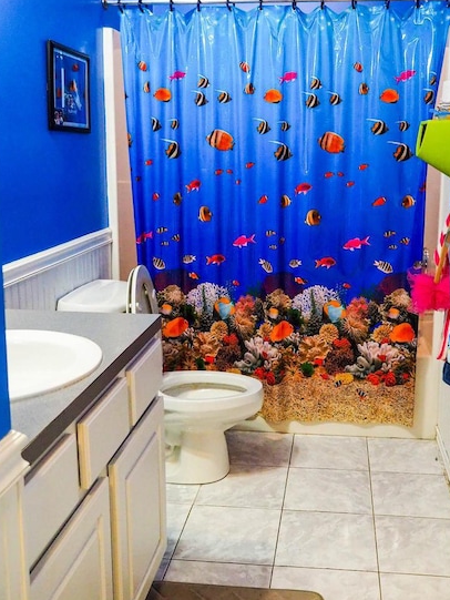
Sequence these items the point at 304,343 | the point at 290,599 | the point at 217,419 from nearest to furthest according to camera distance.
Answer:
1. the point at 290,599
2. the point at 217,419
3. the point at 304,343

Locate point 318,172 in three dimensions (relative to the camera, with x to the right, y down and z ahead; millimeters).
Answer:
(389, -530, 2676)

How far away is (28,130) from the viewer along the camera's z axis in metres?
2.09

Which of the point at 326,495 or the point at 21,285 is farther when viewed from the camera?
the point at 326,495

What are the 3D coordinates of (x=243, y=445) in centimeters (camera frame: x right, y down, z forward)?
(8, 63, 294)

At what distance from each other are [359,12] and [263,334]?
1403 millimetres

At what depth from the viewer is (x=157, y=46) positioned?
2.69m

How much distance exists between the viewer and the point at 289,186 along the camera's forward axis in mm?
2717

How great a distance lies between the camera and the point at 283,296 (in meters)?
2.84

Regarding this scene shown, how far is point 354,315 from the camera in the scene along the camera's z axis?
9.23ft

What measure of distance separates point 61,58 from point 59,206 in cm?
52

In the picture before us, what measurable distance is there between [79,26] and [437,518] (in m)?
2.20

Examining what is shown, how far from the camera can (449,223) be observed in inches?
80.8

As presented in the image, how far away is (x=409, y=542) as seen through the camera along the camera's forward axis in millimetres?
2186

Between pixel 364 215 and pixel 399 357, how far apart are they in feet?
2.12

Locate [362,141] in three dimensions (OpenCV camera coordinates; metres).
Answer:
(0.56, -0.65, 2.61)

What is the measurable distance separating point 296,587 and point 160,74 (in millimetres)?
1984

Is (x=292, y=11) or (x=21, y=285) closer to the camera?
(x=21, y=285)

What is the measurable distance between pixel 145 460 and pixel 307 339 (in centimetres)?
127

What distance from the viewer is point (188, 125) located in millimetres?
2734

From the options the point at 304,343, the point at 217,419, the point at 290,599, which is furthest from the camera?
the point at 304,343

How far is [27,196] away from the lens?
2.11 metres

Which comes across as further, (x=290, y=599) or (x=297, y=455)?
(x=297, y=455)
